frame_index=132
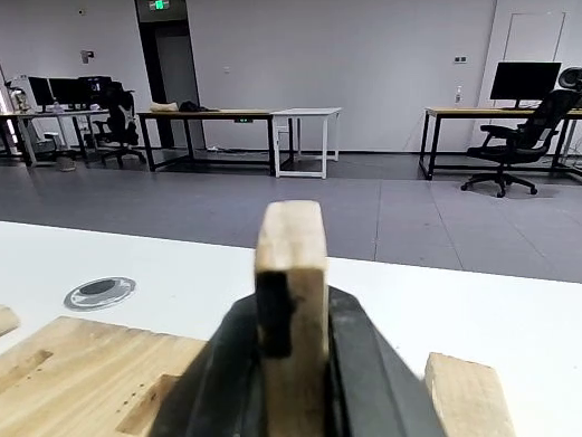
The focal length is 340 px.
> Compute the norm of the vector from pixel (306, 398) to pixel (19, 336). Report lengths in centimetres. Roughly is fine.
It's about 28 cm.
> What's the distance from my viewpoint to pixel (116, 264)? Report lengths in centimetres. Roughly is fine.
Maybe 35 cm.
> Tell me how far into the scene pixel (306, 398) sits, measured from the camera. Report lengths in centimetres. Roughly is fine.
The camera is 6 cm from pixel (306, 398).
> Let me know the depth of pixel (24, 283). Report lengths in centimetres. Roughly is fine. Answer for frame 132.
Around 33 cm.
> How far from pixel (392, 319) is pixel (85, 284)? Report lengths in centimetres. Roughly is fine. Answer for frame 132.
I get 28 cm.
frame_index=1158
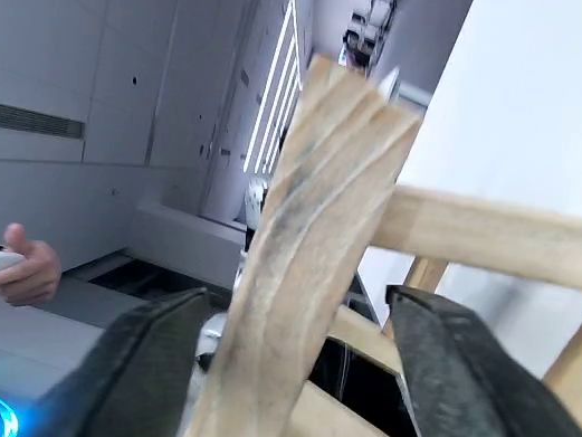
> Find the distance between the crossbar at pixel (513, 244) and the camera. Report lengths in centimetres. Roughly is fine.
Approximately 10 cm.
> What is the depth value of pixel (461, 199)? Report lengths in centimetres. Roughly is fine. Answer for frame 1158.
The camera is 10 cm from pixel (461, 199).
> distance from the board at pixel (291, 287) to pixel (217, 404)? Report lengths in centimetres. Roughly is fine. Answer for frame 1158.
Looks like 4 cm.
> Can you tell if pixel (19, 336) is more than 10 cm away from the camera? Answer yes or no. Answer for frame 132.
yes
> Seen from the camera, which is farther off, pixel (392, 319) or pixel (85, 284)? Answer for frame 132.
That would be pixel (85, 284).
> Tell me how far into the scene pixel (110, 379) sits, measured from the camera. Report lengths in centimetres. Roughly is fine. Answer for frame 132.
Pixel (110, 379) sits about 18 cm away.
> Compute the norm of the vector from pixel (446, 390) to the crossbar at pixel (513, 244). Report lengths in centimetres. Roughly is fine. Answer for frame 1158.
6 cm
